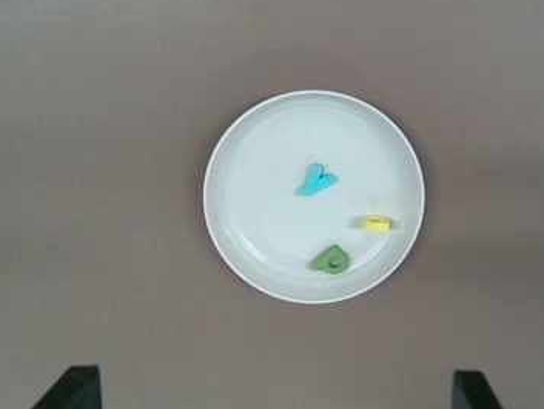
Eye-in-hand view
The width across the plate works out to 0.20 metres.
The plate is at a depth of 0.55 metres.
